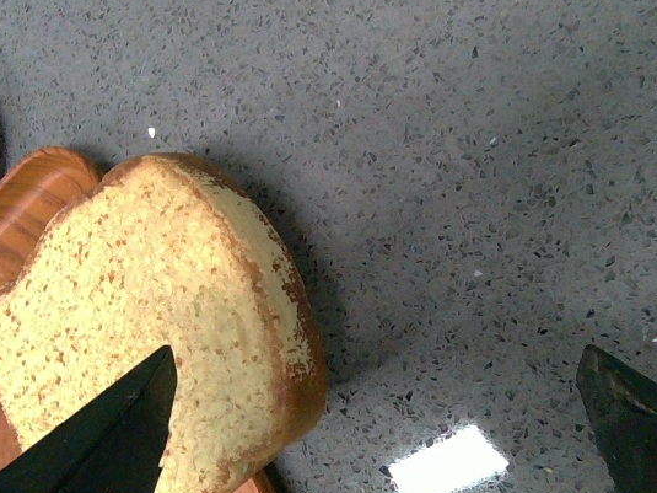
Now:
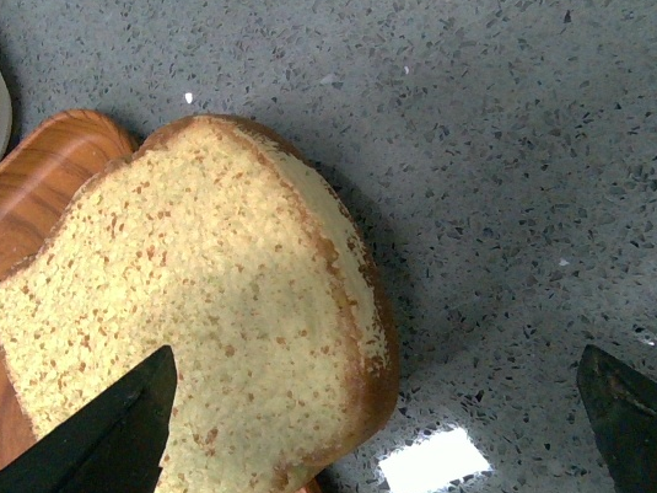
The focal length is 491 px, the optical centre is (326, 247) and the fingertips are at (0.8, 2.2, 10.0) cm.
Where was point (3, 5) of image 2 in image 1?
out of view
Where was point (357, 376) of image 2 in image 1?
[280, 381]
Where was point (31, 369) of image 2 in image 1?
[14, 384]
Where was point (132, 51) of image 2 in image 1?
[101, 90]
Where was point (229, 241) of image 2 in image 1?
[174, 265]
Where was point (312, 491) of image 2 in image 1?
[262, 486]
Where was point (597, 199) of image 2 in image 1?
[504, 216]
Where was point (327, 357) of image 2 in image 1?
[256, 365]
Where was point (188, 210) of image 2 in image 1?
[140, 239]
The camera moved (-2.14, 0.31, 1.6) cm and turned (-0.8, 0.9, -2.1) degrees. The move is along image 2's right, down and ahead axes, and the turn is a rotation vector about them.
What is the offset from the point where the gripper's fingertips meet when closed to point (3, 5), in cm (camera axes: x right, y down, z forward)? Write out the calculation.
Same point in image 1: out of view, so can't triangulate
Estimated depth ≈ 22.2 cm
Right of the camera ≈ -14.8 cm
Down from the camera ≈ -11.1 cm
Offset = (right, down, depth) − fingertips = (-14.8, -11.1, 22.2) − (0.8, 2.2, 10.0) = (-15.6, -13.3, 12.2) cm
Is that point where the fingertips would close? no
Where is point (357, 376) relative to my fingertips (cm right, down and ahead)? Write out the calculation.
Same point in image 1: (280, 381)
Lens distortion: small
With the camera's turn undone = (280, 381) rotated by (0.8, -0.9, 2.1) degrees = (268, 372)
Parallax in x = 268 − 357 = -89 px
Pixels from centre = 268 − 326 = -58 px
Depth = (focal length × move right − pixels from centre × move ahead) / parallax = (491 × (-2.14) − (-58) × 1.6) / (-89) = (-1050.74 − (-92.8)) / (-89) = -957.94 / (-89) = 10.8 cm
Right of the camera = (x − centre x) × depth / focal length = (357 − 326) × 10.8 / 491 = 0.7 cm
Down from the camera = (y − centre y) × depth / focal length = (376 − 247) × 10.8 / 491 = 2.8 cm
Offset = (right, down, depth) − fingertips = (0.7, 2.8, 10.8) − (0.8, 2.2, 10.0) = (-0.1, 0.6, 0.8) cm
Is that point where the fingertips would close? yes
